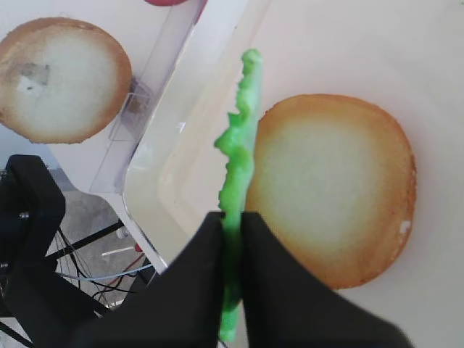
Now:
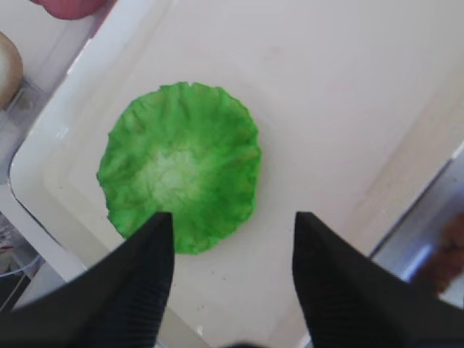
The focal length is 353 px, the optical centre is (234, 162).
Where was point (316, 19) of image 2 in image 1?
out of view
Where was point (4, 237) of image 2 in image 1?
hidden
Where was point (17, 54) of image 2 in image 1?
[122, 53]
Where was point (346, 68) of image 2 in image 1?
out of view
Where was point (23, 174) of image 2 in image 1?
[136, 187]
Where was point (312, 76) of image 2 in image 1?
out of view
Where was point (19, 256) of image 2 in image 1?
hidden
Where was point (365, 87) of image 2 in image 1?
out of view
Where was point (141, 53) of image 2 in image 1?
[255, 33]
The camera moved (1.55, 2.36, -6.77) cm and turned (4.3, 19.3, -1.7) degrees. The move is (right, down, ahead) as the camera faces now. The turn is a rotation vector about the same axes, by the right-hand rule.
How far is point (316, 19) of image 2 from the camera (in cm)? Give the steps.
Same point in image 1: out of view, so can't triangulate
Depth by eye ≈ 24.2 cm
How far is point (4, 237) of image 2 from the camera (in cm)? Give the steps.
Same point in image 1: hidden, so can't triangulate
Depth by eye ≈ 98.9 cm
